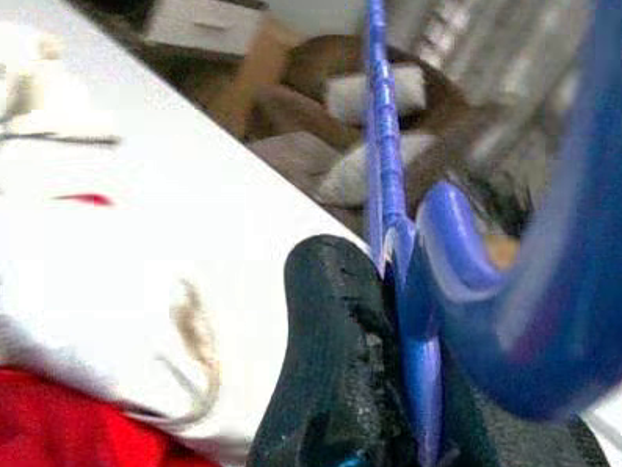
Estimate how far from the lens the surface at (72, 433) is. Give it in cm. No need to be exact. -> 31 cm.
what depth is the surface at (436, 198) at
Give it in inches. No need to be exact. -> 3 in.
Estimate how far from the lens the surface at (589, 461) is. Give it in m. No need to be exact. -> 0.07 m.
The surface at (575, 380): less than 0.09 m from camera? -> Yes.
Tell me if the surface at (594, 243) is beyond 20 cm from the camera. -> No.
